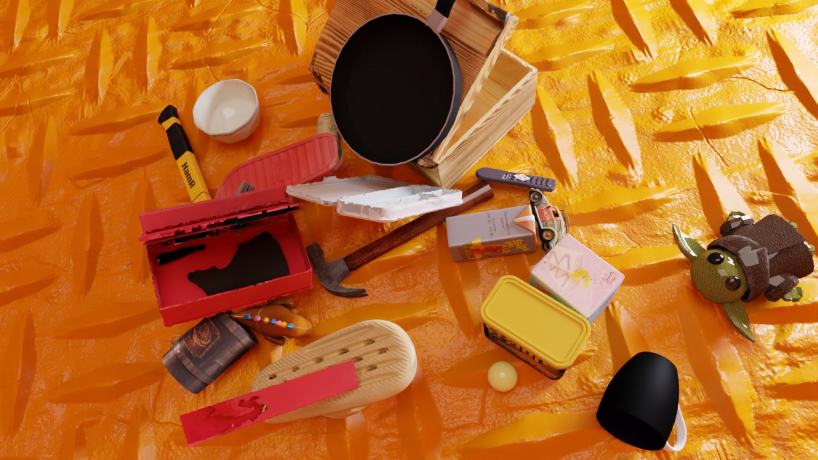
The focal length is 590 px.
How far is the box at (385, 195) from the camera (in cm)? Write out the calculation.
Opposite edges: (287, 188), (461, 202)
True span ≈ 25.1 cm
Apparent span = √((461 - 287)² + (202 - 188)²) = 175 px
Depth = focal length · true span / apparent span = 590 · 25.1 / 175 = 84.6 cm
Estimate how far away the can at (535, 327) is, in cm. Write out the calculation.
Opposite edges: (486, 296), (578, 355)
True span ≈ 14.4 cm
Apparent span = √((578 - 486)² + (355 - 296)²) = 109 px
Depth = focal length · true span / apparent span = 590 · 14.4 / 109 = 77.9 cm
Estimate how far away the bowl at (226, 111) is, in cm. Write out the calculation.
Opposite edges: (192, 112), (259, 112)
True span ≈ 11.8 cm
Apparent span = 259 - 192 = 67 px
Depth = focal length · true span / apparent span = 590 · 11.8 / 67 = 103.9 cm
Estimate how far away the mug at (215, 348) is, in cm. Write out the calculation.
Opposite edges: (174, 378), (239, 322)
True span ≈ 12.5 cm
Apparent span = √((239 - 174)² + (378 - 322)²) = 86 px
Depth = focal length · true span / apparent span = 590 · 12.5 / 86 = 85.8 cm
